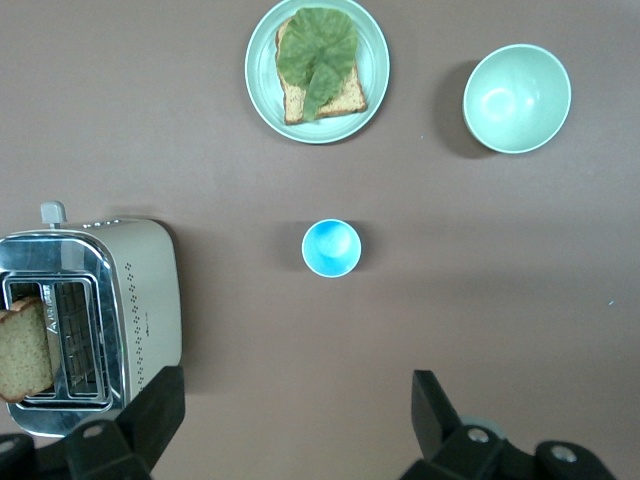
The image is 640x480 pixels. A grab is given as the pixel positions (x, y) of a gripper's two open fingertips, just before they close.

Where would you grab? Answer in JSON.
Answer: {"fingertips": [[300, 244], [358, 267]]}

